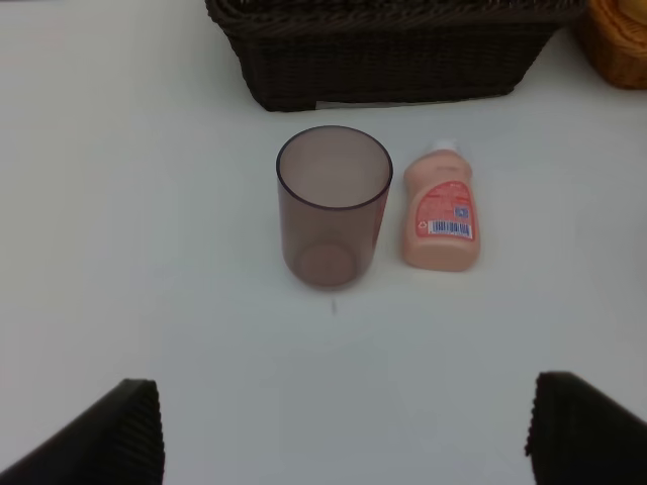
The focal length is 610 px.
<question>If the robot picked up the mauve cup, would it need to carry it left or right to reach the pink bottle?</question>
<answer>Right.</answer>
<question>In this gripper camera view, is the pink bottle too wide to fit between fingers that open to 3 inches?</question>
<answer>No.</answer>
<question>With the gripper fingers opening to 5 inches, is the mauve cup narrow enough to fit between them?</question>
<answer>Yes.</answer>
